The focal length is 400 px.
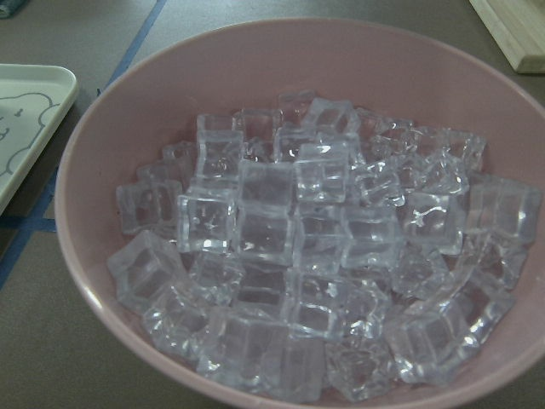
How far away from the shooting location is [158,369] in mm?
105

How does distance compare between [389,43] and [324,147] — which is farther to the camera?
[389,43]

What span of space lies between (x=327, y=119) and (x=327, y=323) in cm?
12.3

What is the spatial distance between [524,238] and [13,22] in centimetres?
50.0

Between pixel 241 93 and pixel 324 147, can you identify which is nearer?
pixel 324 147

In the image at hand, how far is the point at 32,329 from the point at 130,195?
98mm

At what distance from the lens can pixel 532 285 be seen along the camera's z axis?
0.153 metres

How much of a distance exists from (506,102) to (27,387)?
268mm

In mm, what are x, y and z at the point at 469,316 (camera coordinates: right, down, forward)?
(76, 42, 153)

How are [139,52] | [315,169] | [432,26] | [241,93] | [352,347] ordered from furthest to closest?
[432,26] > [139,52] > [241,93] > [315,169] > [352,347]

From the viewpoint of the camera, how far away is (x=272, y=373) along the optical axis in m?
0.137

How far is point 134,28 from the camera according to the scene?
16.03 inches

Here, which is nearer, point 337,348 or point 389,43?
point 337,348

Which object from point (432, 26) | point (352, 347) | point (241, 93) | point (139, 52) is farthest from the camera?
point (432, 26)

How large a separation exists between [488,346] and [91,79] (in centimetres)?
35.7

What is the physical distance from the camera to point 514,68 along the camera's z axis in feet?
1.170

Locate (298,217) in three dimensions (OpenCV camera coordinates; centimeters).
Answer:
(1.1, 0.5, 17.6)

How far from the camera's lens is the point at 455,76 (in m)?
0.205

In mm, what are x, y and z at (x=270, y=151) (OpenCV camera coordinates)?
(-1, -31, 218)

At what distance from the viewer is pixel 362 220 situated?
178 mm

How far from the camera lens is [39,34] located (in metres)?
0.400

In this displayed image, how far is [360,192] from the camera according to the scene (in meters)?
0.189

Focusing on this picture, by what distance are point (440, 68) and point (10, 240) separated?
0.270m
